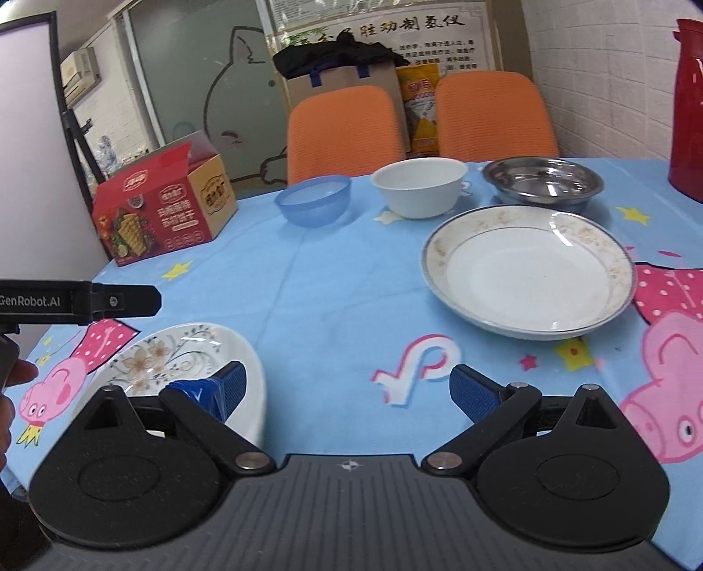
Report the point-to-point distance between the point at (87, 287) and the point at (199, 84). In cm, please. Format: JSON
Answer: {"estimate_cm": 168.1}
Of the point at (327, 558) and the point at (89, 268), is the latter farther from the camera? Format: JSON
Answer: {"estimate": true}
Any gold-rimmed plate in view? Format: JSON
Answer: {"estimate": true}
